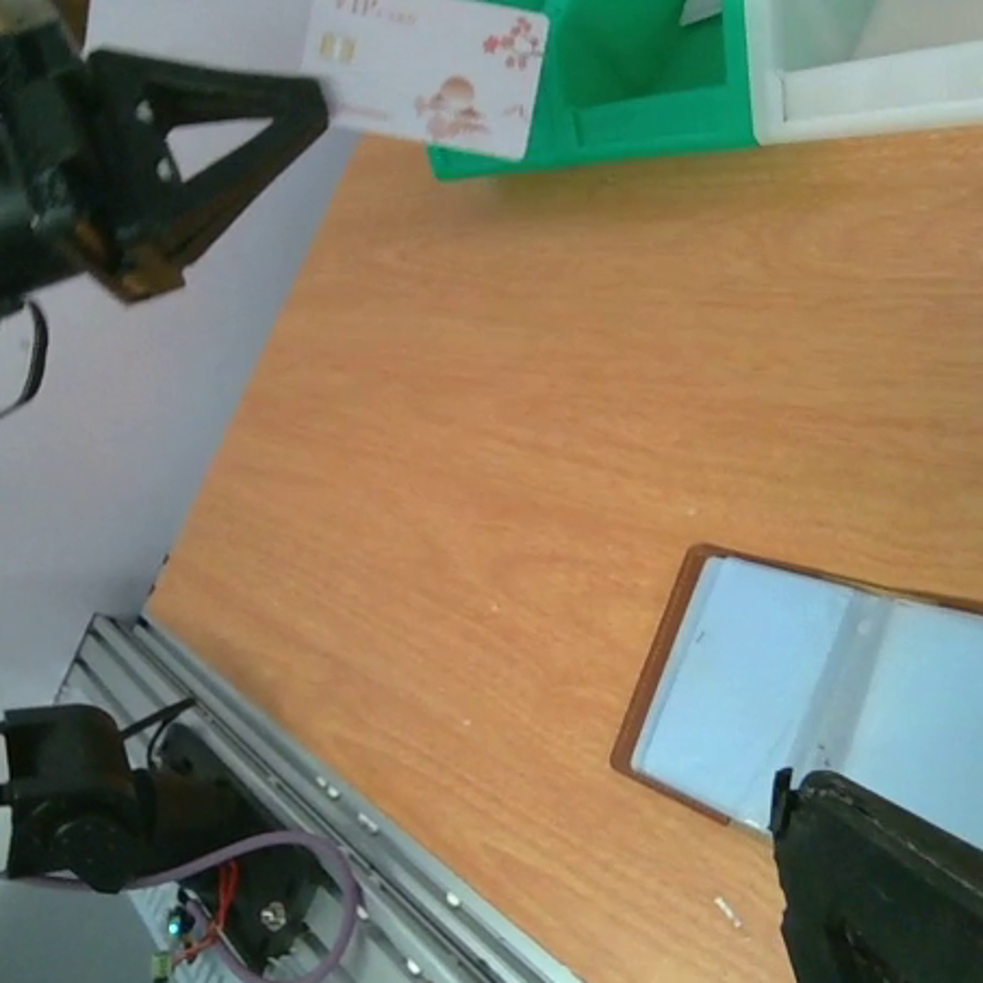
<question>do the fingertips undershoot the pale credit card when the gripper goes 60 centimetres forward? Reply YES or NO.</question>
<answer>NO</answer>
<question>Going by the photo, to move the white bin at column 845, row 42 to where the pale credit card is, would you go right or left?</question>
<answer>left</answer>
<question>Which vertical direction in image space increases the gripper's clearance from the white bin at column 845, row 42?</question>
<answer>down</answer>
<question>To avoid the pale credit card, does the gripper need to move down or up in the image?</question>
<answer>down</answer>
